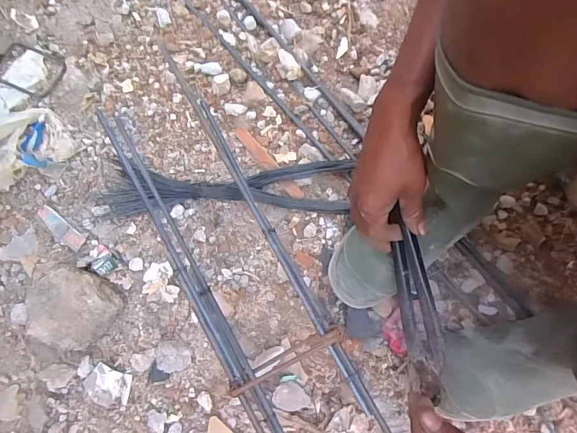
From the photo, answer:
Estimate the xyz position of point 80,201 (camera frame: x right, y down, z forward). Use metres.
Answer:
(-0.304, -0.022, 0.565)

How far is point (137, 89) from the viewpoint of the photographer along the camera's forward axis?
602mm

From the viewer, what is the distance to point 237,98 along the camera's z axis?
59.7 centimetres

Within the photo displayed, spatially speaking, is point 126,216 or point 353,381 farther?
point 126,216

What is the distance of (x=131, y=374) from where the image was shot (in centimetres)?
50.3

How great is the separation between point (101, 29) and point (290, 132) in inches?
14.04

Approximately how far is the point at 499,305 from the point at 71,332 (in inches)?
21.92

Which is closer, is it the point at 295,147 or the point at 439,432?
the point at 439,432

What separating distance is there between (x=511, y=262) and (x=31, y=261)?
665 millimetres

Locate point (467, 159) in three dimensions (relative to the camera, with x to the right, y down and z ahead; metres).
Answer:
(0.144, -0.046, 0.310)

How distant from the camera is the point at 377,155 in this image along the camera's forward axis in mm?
375

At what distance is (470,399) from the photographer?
45.5 centimetres

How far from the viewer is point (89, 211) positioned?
55.9cm

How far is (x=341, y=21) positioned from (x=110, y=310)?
0.550 metres

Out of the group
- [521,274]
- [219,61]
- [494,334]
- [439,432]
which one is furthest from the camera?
[219,61]

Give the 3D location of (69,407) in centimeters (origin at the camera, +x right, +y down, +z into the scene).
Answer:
(-28.4, 24.7, 50.0)

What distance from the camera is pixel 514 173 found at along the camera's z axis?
12.25 inches

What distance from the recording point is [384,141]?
37.0 cm

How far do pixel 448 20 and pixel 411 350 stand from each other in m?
0.360

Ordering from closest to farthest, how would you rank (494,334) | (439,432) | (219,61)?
(439,432), (494,334), (219,61)

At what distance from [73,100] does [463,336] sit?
648mm

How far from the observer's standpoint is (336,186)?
566 millimetres
